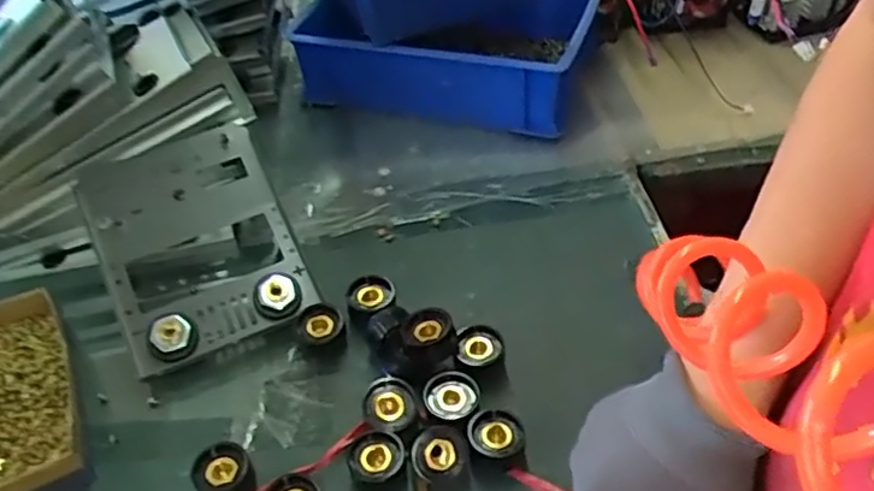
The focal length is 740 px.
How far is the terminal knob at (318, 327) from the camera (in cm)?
58.1
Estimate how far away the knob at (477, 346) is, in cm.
55.4
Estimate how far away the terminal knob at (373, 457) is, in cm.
50.0
